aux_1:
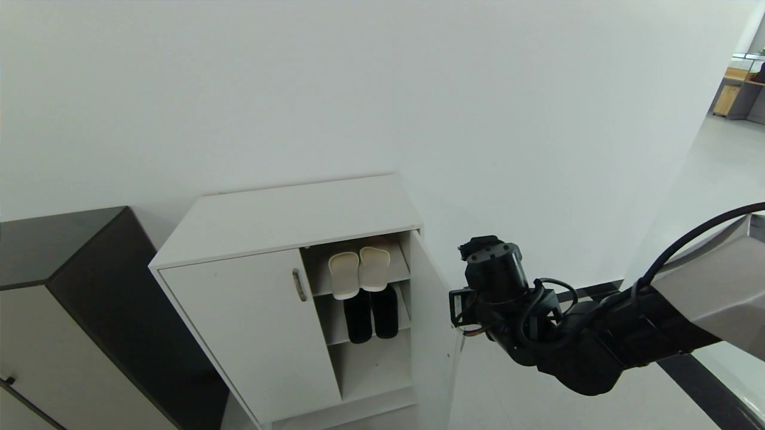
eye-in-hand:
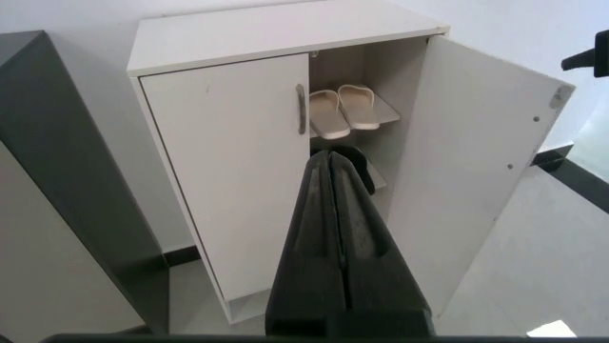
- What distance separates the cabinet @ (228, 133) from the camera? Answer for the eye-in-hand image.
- Around 51.9 centimeters
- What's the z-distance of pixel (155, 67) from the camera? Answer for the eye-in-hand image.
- Around 41.8 centimeters
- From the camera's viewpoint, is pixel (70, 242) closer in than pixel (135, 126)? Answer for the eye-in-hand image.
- Yes
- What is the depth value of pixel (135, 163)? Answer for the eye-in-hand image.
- Around 81.3 centimeters
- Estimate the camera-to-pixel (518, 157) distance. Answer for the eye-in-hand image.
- Around 46.3 centimeters
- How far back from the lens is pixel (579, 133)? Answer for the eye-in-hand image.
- Around 148.9 centimeters
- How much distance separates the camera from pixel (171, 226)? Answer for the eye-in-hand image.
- Around 98.9 centimeters
